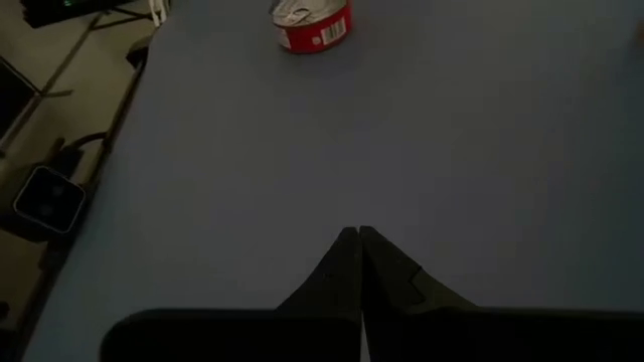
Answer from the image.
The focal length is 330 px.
Operator: Distance from the jaw tips to the small red can seen at <312, 21> along the approach axis? Use a full sentence.
Robot: Looking down the gripper's axis, the fingertips are behind the small red can seen at <312, 21> by 254 millimeters.
Operator: Where do I need to move, side to side and up and down, to be pointing at the small red can seen at <312, 21>? Use a full sentence.
Robot: Aligning the claw with the small red can seen at <312, 21> in the gripper frame takes 23 millimeters left and 91 millimeters up.
